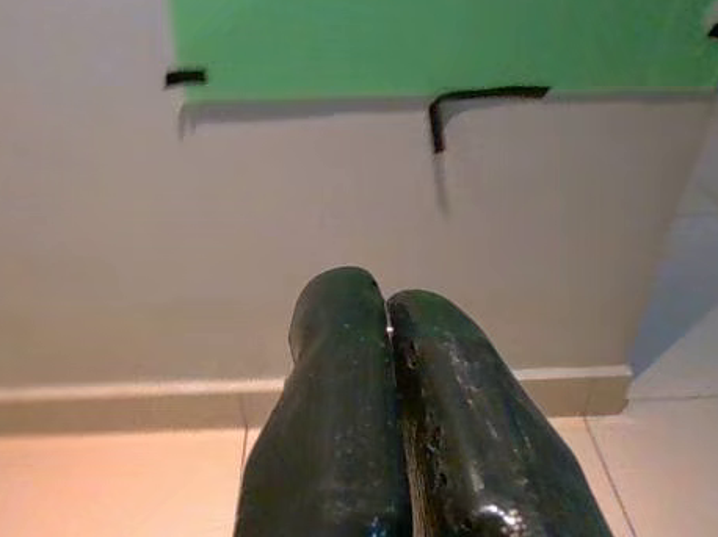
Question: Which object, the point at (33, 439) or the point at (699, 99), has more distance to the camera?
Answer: point at (33, 439)

